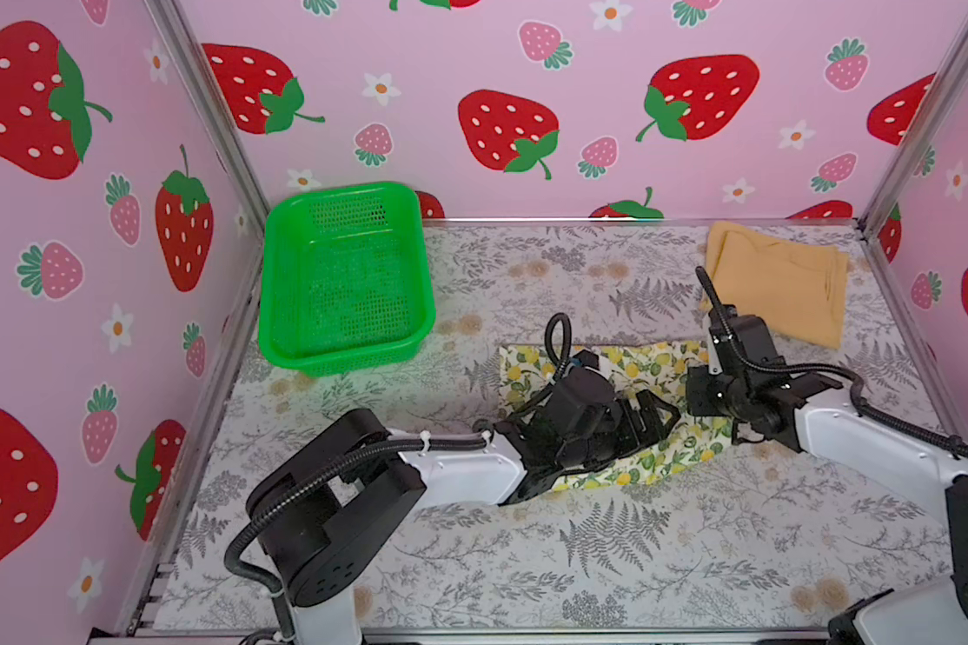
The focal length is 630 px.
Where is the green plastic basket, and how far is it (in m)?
(346, 286), 1.138 m
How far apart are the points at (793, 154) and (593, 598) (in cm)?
82.9
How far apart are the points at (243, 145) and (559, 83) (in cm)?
57.1
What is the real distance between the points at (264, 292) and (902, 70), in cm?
109.5
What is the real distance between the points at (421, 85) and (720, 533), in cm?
82.7
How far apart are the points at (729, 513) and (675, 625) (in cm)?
17.0
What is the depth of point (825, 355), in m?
1.06
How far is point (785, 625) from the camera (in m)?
0.79
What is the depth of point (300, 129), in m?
1.11
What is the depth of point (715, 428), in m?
0.86
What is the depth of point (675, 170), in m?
1.18
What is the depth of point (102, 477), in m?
0.81
